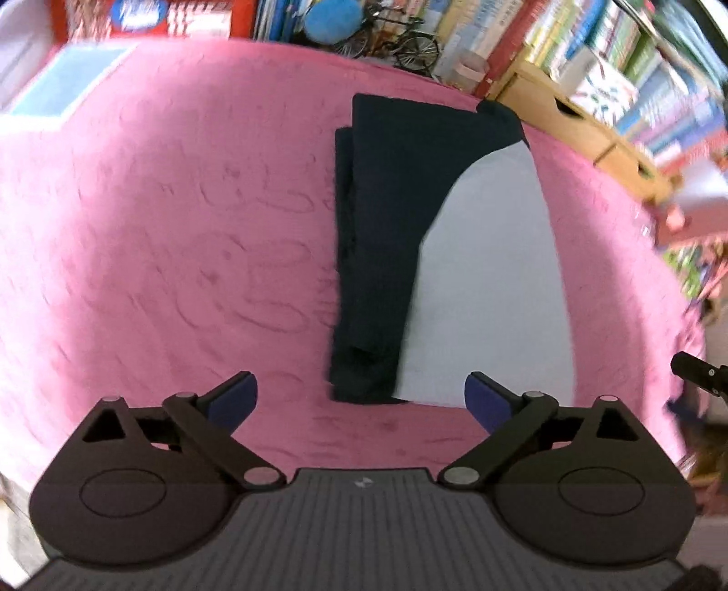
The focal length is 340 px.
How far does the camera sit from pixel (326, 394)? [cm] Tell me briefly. Around 22.2 centimetres.
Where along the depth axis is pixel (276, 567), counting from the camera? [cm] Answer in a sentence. It's about 3.7 centimetres away.
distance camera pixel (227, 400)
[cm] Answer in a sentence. It's 10.4 centimetres away.
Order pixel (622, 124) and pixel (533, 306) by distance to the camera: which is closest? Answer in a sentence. The nearer one is pixel (533, 306).
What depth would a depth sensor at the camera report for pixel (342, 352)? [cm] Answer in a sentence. It's roughly 21.3 centimetres from the lens.
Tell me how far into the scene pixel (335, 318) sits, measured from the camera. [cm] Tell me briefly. 24.2 centimetres from the camera.
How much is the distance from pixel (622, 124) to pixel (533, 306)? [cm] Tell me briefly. Straight line: 39.8 centimetres.
